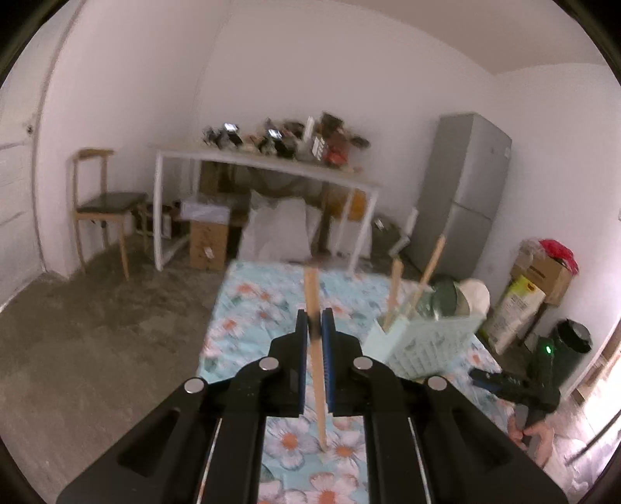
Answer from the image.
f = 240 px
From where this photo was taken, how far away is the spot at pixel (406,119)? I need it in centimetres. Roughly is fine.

199 centimetres

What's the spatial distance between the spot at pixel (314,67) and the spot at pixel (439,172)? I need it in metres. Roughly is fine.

1.60 metres

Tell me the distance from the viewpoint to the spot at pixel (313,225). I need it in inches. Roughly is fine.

67 inches

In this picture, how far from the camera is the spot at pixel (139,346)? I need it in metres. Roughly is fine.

0.74 metres

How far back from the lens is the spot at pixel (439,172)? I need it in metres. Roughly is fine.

1.97 metres

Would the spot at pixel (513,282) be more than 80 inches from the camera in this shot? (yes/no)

no

